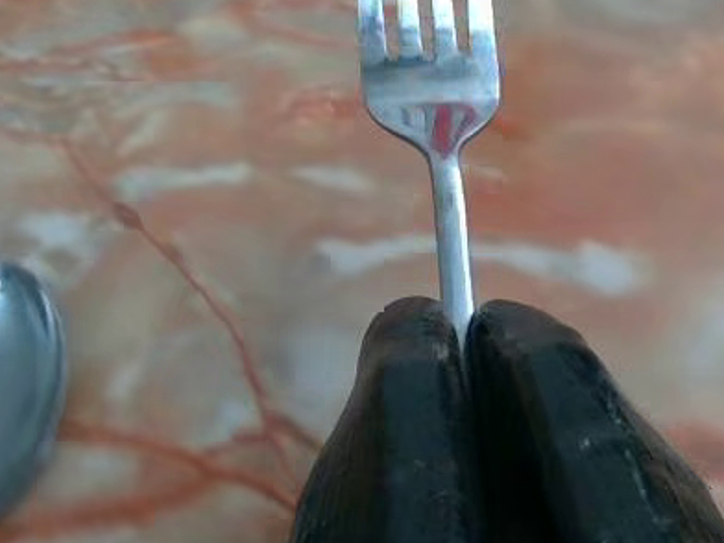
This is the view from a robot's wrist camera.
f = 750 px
How far away does the fork at [431, 85] sit from the point where this was shot? Roughly is fine.
Around 13 centimeters
How far away does the spot at pixel [39, 392] sit from the point where this was shot? Roughly is fine.
Around 15 centimeters
How far away does the spot at pixel [180, 482] sit from the point where this was shot? Roughly is fine.
Around 14 centimeters
How far away does the spot at pixel [457, 21] sit from the point where this was shot? Roughly is fine.
Around 14 centimeters
How far away does the spot at pixel [632, 161] sit from the point where this was shot? Roughly is fine.
Around 19 centimeters
How far away does the spot at pixel [163, 130] sit from the point where this was shot? Roughly is fine.
Around 22 centimeters
Let me know the depth of the spot at pixel [699, 277]. Roughly is fine.
Around 16 centimeters
Please tell me the depth of the spot at pixel [72, 189] as seen from the camera. Roughly is fine.
Around 21 centimeters
